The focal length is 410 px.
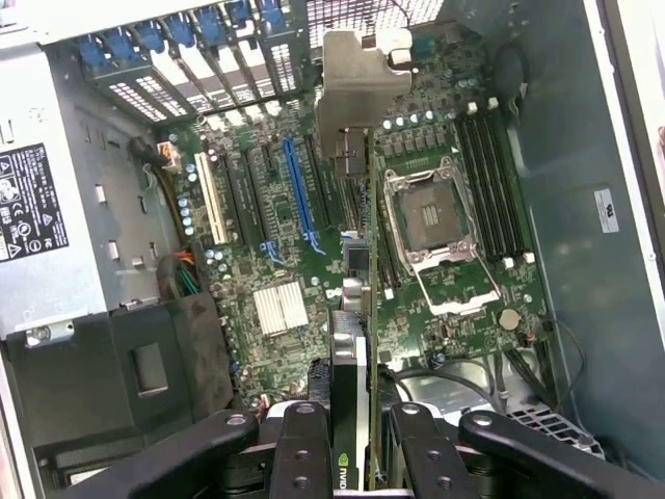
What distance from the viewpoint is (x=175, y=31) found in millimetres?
269

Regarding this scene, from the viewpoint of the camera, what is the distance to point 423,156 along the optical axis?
0.39m

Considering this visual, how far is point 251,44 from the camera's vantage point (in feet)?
0.95

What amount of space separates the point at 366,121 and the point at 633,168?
202 millimetres

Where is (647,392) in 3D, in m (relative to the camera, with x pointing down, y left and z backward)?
(0.094, -0.215, -0.276)

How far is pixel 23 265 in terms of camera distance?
243 millimetres

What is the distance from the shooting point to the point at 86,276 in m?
0.24

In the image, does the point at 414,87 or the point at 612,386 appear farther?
the point at 414,87

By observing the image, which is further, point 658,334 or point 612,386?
point 612,386

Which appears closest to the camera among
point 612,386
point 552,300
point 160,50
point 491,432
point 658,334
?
point 491,432

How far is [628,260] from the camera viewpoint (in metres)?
0.26

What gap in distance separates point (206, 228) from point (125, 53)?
0.532 ft

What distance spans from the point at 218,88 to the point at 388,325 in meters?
0.26

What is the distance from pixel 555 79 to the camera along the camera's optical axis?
0.982 ft

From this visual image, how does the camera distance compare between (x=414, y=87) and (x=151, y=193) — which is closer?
(x=151, y=193)

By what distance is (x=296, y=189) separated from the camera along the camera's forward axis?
38.3 cm

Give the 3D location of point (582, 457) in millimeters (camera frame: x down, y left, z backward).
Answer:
(42, -52, -84)

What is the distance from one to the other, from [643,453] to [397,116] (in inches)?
13.31

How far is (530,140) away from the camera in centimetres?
36.2

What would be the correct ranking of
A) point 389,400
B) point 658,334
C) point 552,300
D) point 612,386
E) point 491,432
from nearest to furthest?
1. point 491,432
2. point 389,400
3. point 658,334
4. point 612,386
5. point 552,300

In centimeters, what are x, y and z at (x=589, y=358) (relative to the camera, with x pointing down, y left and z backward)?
(8.8, -21.8, -34.2)

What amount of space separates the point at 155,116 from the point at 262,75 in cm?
10.8

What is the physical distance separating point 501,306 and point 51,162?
37.9 centimetres
